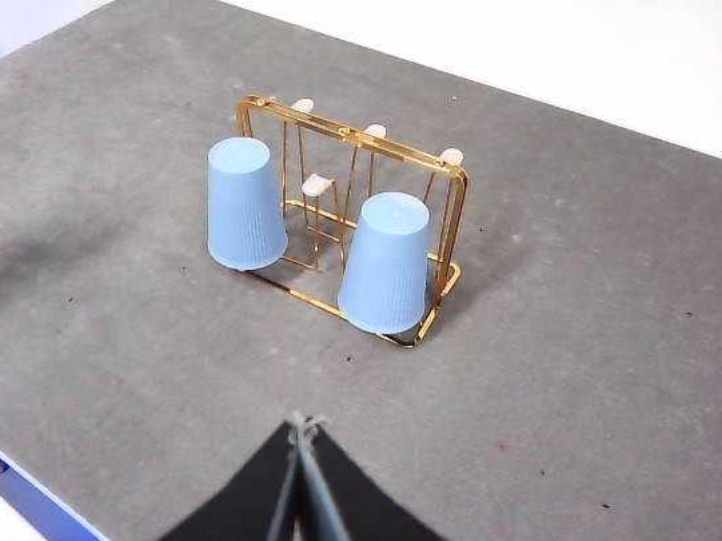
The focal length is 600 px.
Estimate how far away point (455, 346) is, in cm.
58.3
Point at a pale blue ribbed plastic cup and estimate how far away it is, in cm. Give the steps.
Pixel: (248, 239)
Edge pixels: (248, 138), (248, 269)
Size in the image = 269 - 138 = 131 px
Physical size ≈ 12.1 cm
Distance = focal length × physical size / size in the image = 600 × 12.1 / 131 = 55.4 cm
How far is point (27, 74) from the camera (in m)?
0.89
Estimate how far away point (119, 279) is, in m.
0.64
